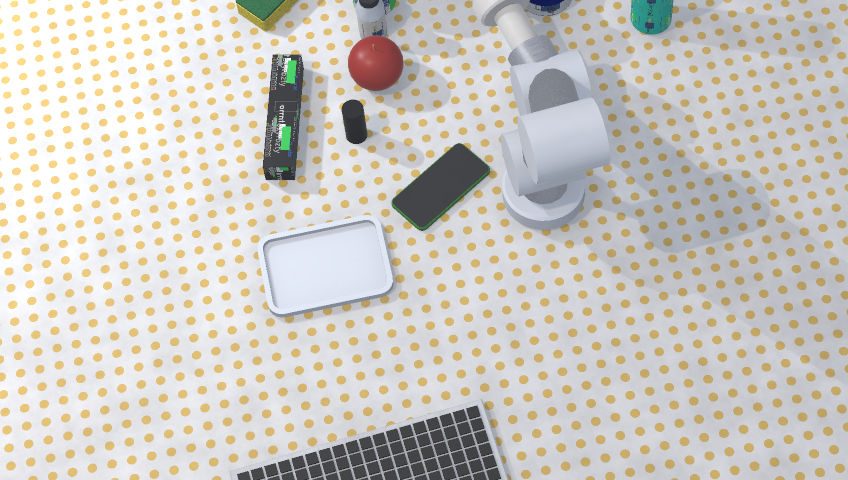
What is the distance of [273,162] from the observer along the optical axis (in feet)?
9.725

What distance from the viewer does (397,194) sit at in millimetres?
2965

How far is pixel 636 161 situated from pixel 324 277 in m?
0.486

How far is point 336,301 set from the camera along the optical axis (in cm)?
288.3

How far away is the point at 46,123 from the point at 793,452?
1200 mm

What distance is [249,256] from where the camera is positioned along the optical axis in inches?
115.65

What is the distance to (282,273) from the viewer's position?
2.918 meters

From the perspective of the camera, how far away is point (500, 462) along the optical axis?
275.1 cm

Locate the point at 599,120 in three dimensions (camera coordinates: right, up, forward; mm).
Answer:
(224, 153, 2614)

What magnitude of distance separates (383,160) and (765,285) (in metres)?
0.583

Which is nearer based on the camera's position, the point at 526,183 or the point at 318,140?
the point at 526,183

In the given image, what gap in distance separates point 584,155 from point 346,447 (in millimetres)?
522

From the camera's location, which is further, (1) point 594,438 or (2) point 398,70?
(2) point 398,70

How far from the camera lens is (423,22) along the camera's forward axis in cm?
311.2

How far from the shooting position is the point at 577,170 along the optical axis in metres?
2.641

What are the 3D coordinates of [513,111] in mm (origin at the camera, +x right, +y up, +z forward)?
(133, 190, 3029)
